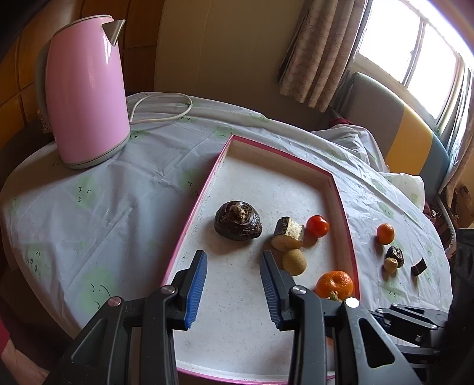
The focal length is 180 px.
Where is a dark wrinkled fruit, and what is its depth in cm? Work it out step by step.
Pixel: (236, 221)
Endpoints: (214, 220), (259, 220)
Size in the image = 259 - 214 = 45 px
True size ≈ 4.5 cm
Distance = focal length * true size / size in the image = 180 * 4.5 / 45 = 18.0 cm
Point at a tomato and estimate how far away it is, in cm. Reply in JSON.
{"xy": [316, 225], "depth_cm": 20.2}
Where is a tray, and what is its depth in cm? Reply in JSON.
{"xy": [233, 342], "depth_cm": 12.1}
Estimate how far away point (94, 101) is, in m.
0.16
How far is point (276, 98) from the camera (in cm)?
106.5
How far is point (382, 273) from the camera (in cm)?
20.3
